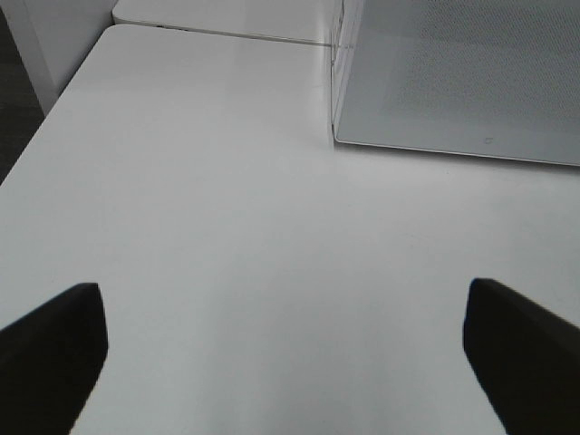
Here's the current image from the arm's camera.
How far back from the lens is point 156,310?
=> 15.1 inches.
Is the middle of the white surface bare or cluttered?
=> The middle of the white surface is bare.
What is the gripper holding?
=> The gripper isn't holding anything.
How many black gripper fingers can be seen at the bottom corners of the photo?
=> Two
Okay, point 179,90 versus the white counter at 209,227: which one's closer to the camera?
=> The white counter at 209,227.
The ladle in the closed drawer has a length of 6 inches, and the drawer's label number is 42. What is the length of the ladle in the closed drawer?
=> The ladle is 6 inches long.
